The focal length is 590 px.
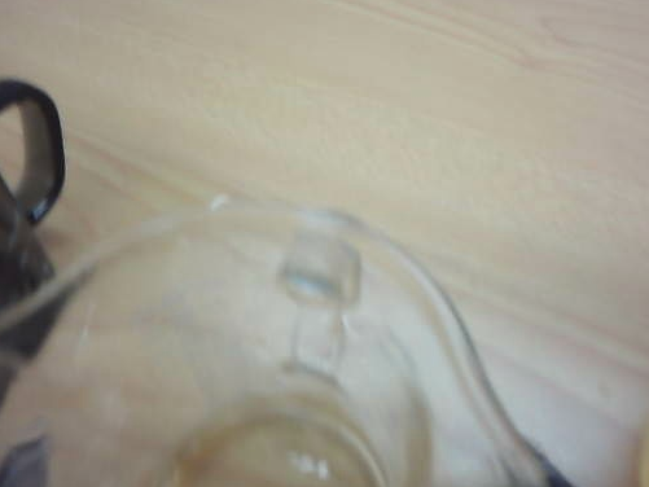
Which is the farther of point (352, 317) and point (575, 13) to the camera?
point (575, 13)

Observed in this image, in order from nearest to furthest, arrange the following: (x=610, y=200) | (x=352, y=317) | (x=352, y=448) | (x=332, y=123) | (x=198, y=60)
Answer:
(x=352, y=448) < (x=352, y=317) < (x=610, y=200) < (x=332, y=123) < (x=198, y=60)

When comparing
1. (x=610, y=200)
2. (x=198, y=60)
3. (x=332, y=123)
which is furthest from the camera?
(x=198, y=60)

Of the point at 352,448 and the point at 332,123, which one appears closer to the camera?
the point at 352,448

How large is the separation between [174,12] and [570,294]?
7.70 inches

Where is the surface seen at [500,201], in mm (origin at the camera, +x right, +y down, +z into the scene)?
(53, -13, 175)

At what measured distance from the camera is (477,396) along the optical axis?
0.444 ft

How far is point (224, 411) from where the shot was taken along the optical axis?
134mm

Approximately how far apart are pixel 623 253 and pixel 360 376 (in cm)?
8.2

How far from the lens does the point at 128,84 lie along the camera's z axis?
0.216m

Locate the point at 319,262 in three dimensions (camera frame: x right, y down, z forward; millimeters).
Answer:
(-1, 5, 161)

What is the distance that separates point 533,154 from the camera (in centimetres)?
18.8

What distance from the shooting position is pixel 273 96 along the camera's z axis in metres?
0.210

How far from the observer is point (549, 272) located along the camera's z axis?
0.157 meters

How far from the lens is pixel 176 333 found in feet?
0.482

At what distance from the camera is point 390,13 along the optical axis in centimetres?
24.7

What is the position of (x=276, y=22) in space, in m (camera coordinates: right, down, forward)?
(-0.020, -0.092, 0.244)

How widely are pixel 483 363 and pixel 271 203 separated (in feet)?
0.248

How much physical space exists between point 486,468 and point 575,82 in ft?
0.491

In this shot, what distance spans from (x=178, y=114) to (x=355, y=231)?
3.18 inches

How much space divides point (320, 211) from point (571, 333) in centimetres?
7.5

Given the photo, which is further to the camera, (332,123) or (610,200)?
(332,123)

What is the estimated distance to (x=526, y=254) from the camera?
0.161 meters
